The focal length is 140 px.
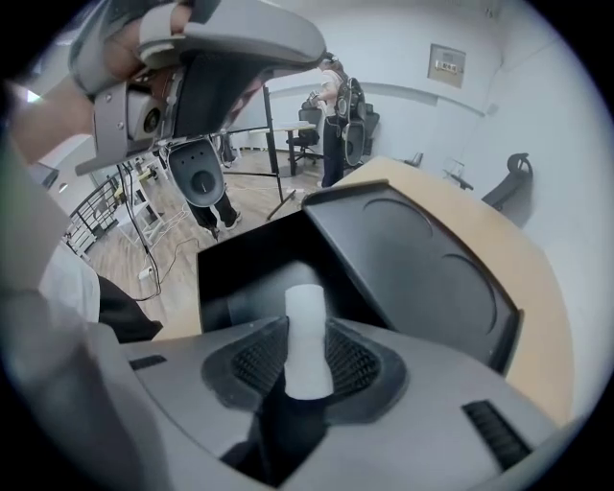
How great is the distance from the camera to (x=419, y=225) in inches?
5.92

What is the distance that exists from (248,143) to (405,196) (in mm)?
4910

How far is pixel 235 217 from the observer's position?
144.3 centimetres

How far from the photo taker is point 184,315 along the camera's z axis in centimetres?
87.7

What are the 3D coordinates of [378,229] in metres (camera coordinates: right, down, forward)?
(0.075, -0.018, 0.147)

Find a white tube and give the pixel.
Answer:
[307,320]

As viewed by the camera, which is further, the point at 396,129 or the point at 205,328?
the point at 396,129

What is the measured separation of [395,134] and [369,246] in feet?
9.24

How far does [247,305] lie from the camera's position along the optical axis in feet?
0.63

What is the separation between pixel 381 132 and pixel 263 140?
2.99m

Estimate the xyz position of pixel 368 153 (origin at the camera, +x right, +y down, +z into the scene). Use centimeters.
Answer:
(99.0, -152.7, 206.0)

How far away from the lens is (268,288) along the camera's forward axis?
0.690 ft

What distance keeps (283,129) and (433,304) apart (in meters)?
2.27

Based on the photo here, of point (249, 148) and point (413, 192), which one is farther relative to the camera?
point (249, 148)

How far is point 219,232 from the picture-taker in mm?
1435

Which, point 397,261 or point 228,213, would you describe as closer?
point 397,261

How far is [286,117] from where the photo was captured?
2587 mm

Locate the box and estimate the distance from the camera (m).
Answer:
(235,278), 0.208 m

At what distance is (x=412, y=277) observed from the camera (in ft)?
0.36
